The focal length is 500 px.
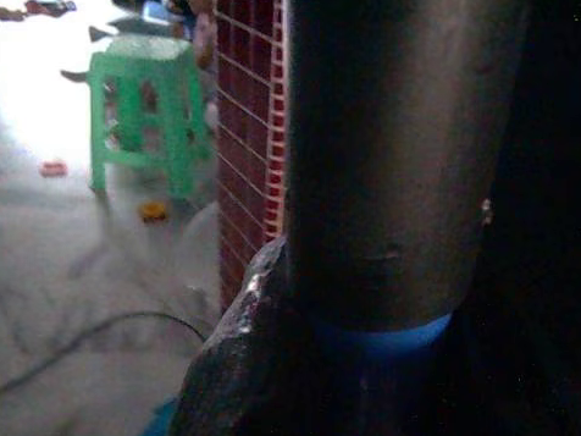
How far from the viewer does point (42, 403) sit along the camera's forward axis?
3.076 ft

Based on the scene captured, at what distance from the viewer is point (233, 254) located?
81.4 cm

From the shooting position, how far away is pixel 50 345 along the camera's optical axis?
1047mm

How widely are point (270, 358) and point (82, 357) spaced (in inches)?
42.88

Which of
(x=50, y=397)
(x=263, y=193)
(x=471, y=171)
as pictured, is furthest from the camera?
(x=50, y=397)

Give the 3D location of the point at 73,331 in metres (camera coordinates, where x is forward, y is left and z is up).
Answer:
(1.077, 0.464, -0.245)

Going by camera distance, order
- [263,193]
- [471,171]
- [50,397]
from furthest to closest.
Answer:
[50,397] > [263,193] > [471,171]

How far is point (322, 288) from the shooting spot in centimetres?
6.1

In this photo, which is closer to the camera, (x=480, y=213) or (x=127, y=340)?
(x=480, y=213)

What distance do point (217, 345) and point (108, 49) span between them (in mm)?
1487

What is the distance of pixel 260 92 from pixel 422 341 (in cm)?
56.5

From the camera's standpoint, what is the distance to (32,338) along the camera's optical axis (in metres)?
1.055

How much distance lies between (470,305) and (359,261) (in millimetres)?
20

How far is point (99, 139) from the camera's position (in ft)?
4.760

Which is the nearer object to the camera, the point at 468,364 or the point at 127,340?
the point at 468,364

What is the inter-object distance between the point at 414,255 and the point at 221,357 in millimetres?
26

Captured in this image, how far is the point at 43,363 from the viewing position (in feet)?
3.303

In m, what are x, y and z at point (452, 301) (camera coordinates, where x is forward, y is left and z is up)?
(0.061, -0.021, -0.011)

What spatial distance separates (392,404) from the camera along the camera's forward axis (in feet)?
0.224

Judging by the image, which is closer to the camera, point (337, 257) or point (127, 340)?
point (337, 257)

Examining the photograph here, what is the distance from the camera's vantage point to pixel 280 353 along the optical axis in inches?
2.34

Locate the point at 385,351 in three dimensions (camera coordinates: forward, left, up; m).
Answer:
(0.062, -0.012, -0.017)
